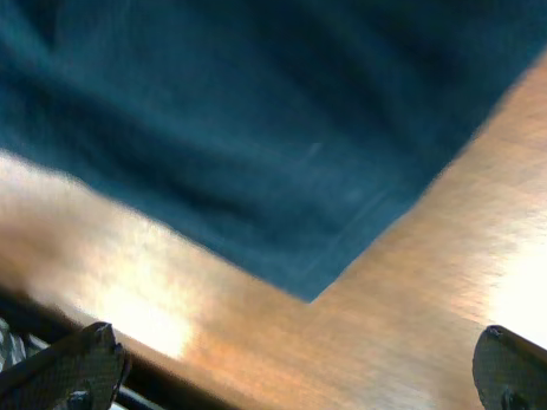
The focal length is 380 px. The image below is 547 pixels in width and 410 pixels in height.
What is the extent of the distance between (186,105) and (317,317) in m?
0.127

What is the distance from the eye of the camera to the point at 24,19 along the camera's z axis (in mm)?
204

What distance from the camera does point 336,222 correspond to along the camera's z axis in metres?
0.179

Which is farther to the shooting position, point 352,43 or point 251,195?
point 251,195

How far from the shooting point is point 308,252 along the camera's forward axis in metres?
0.190

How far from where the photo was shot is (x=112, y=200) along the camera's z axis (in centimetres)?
23.2

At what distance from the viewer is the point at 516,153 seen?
0.453ft

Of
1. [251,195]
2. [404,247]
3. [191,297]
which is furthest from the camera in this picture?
[191,297]

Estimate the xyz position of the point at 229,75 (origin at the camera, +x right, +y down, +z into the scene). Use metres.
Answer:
(-0.019, -0.058, 0.172)

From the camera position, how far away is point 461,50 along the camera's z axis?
5.27 inches

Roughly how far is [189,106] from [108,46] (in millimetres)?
52

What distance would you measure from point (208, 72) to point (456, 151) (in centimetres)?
11.3

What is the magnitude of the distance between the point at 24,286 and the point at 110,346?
10.74 inches

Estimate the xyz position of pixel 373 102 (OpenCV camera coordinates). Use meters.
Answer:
(0.041, -0.042, 0.152)

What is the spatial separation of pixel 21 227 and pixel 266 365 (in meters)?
0.203

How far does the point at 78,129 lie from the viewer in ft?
0.721

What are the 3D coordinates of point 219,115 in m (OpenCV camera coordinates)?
(-0.025, -0.041, 0.179)

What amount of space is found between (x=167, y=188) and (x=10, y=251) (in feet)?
0.583

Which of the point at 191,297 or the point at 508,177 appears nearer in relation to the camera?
the point at 508,177

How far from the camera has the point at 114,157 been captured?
217mm

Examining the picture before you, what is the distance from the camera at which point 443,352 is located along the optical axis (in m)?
0.180

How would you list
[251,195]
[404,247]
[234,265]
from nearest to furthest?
1. [404,247]
2. [251,195]
3. [234,265]

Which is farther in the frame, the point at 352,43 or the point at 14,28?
the point at 14,28
